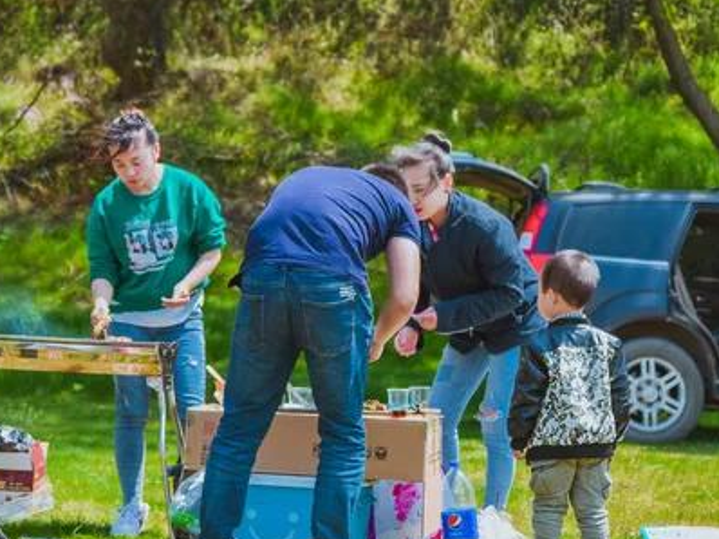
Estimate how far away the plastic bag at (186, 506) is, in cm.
777.0
